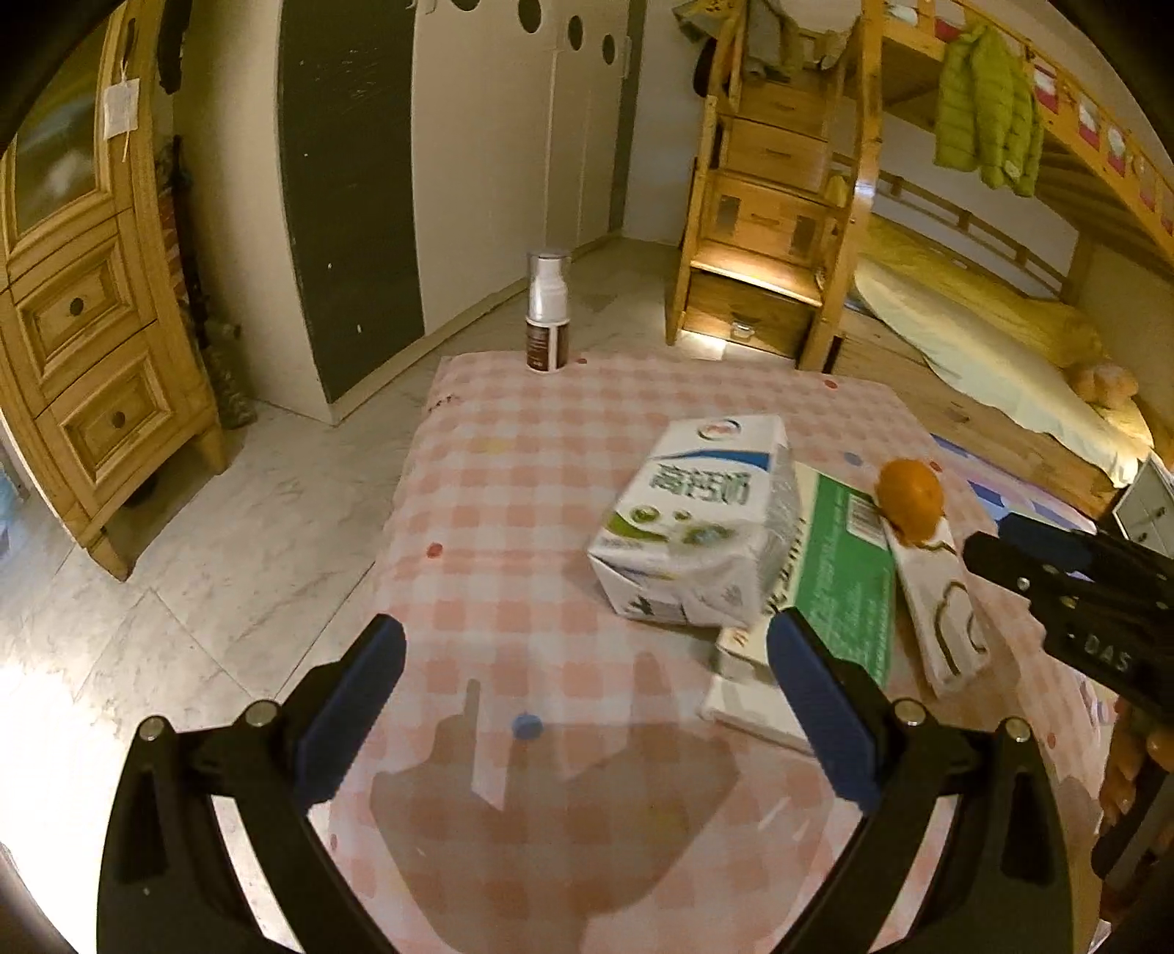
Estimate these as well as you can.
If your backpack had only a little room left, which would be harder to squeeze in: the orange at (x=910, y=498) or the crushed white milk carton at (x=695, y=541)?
the crushed white milk carton

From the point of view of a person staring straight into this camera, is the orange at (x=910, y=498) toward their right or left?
left

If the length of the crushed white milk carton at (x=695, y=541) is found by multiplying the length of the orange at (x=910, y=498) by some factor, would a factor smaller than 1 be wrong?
yes

